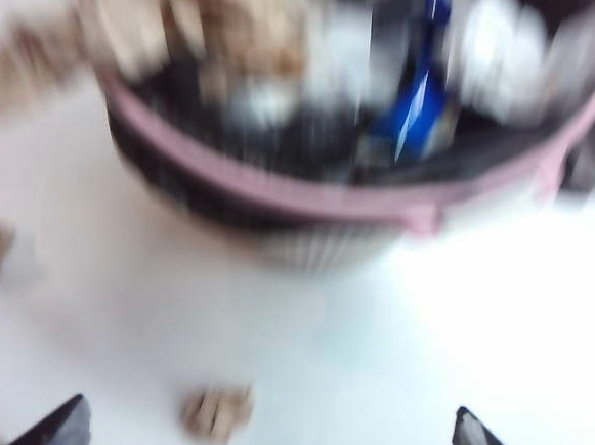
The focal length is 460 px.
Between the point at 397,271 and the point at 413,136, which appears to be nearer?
the point at 413,136

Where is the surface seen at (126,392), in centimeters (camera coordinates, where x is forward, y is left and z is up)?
(39.2, 14.1, -14.1)

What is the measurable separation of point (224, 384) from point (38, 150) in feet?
0.961

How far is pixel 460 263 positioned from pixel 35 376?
0.386 meters

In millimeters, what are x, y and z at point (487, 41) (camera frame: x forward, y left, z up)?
(201, -83, 79)

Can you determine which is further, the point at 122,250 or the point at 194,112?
the point at 122,250

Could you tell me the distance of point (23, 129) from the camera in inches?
18.84

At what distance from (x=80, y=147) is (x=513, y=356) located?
45.6 cm

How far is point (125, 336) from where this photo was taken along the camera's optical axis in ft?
1.339

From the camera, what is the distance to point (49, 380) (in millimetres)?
394

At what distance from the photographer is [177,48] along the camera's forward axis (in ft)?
0.613

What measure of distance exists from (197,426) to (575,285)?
36.4 centimetres

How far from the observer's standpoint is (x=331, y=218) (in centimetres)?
17.7

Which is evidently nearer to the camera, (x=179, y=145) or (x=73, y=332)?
(x=179, y=145)

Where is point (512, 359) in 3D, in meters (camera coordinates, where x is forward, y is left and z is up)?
(0.409, -0.191, -0.122)

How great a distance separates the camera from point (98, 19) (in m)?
0.176

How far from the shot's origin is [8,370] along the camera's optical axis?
396 mm

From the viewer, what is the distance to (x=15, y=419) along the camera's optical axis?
1.257 feet

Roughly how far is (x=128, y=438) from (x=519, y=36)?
1.277ft

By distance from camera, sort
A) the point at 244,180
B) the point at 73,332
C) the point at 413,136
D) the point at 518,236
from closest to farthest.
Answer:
the point at 244,180 → the point at 413,136 → the point at 73,332 → the point at 518,236

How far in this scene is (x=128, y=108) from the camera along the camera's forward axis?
187 mm

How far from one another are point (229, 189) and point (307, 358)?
10.39 inches

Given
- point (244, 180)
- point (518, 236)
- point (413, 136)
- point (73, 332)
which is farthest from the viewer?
point (518, 236)
